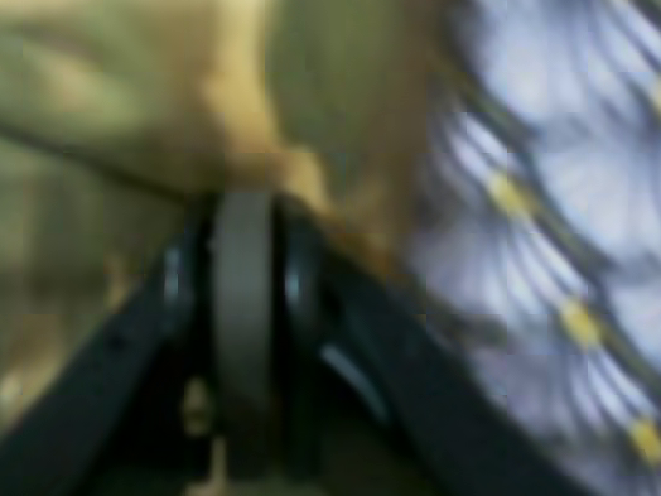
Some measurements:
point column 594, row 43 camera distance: 11.7 cm.
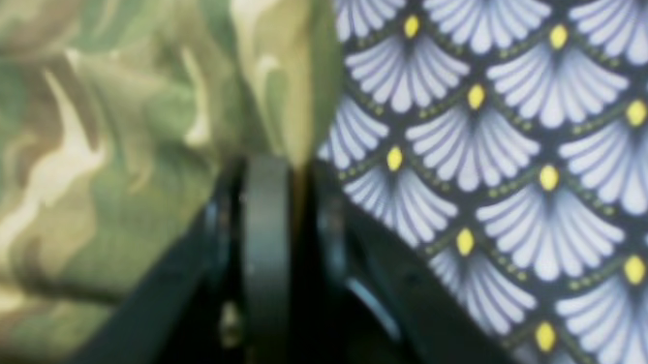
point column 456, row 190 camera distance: 13.6 cm.
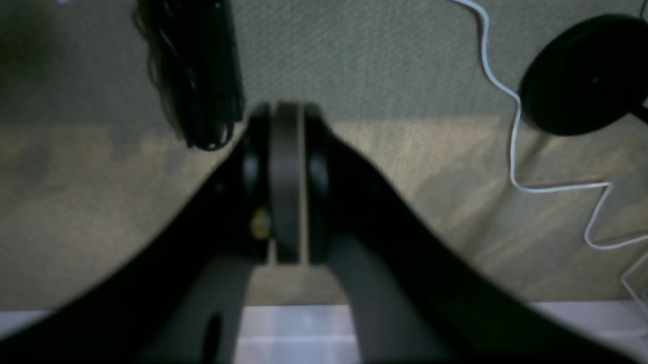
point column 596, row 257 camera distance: 103.8 cm.
